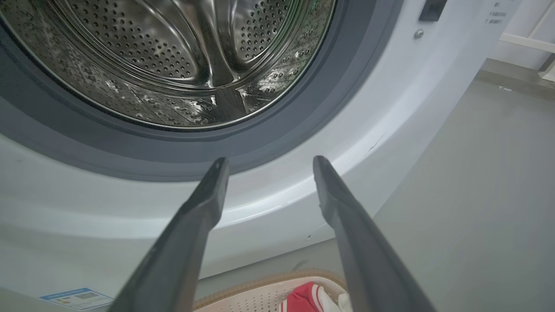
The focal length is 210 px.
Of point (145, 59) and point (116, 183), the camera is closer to point (116, 183).
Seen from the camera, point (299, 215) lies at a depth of 35 cm.
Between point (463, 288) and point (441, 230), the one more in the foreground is point (463, 288).
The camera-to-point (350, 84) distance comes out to 22 cm.
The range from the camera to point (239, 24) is 50 cm.
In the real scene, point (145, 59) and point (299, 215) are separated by 49 cm, point to point.
